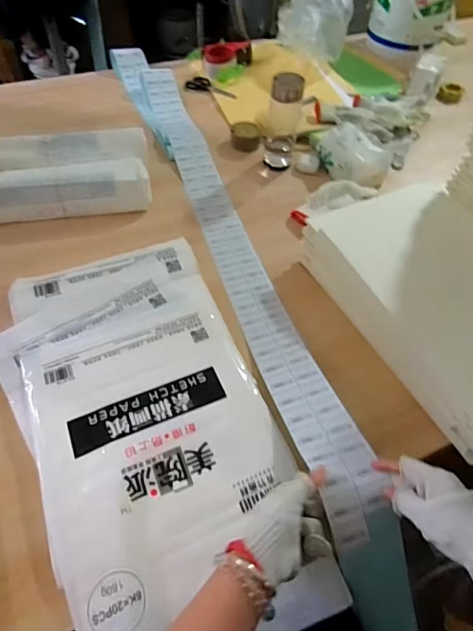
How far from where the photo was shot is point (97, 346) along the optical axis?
24.73 inches

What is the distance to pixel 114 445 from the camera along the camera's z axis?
0.54 m

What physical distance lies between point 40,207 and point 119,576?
2.022ft

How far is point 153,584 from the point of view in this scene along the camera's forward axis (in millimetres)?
467

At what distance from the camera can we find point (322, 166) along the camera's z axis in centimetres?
91.8

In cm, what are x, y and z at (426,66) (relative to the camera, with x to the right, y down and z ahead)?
(48.1, -62.9, 104.9)

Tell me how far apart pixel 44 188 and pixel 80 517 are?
0.55 meters

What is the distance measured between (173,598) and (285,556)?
13.5cm

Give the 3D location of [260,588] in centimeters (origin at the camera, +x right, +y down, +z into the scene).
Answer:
(2.1, 24.4, 39.6)

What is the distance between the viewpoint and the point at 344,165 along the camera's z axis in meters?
0.86

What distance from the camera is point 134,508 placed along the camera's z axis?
501mm

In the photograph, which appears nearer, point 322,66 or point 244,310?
point 244,310

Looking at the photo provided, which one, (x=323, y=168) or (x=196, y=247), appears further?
(x=323, y=168)

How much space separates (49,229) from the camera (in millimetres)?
781

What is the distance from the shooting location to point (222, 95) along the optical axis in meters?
1.07

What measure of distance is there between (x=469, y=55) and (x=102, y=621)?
5.313ft

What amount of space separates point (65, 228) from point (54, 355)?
284mm

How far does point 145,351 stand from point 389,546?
39.2 centimetres

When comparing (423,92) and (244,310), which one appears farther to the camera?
(423,92)

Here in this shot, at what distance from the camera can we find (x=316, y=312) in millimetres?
683

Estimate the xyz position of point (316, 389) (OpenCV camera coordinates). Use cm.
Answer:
(11.0, 10.1, 59.1)

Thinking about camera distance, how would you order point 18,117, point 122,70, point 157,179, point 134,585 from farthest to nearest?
point 122,70, point 18,117, point 157,179, point 134,585

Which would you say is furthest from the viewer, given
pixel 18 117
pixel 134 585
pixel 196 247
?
pixel 18 117
